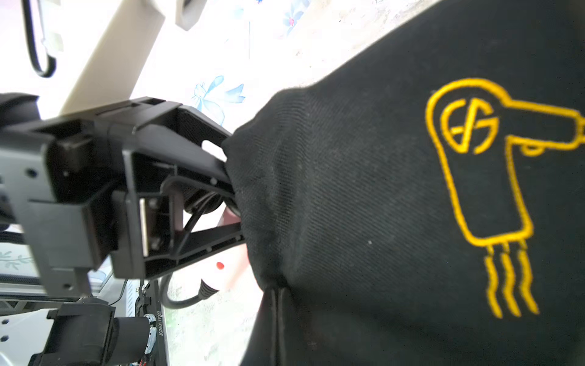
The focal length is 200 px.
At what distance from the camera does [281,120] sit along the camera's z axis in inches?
3.18

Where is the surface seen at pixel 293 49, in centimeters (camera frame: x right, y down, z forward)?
(3.0, -26.2, 43.2)

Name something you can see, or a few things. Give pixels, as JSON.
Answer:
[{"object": "black pouch", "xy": [379, 206]}]

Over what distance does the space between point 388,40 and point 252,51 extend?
522mm

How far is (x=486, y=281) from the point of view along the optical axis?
0.069 meters

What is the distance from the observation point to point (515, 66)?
6.6cm

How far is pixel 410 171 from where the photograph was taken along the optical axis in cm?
6.8

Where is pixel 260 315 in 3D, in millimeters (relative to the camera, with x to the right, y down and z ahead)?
(-7, 46, 75)

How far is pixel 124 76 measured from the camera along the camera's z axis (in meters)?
0.096

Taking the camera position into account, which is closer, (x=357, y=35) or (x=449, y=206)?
(x=449, y=206)

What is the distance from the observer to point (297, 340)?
0.064 m

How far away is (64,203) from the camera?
68mm

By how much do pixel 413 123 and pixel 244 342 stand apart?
28.2cm

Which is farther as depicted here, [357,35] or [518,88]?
[357,35]

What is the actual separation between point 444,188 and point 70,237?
0.428 ft

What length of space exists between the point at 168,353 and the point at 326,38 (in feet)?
1.848

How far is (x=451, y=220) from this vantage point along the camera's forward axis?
0.224 feet

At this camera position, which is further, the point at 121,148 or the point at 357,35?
the point at 357,35
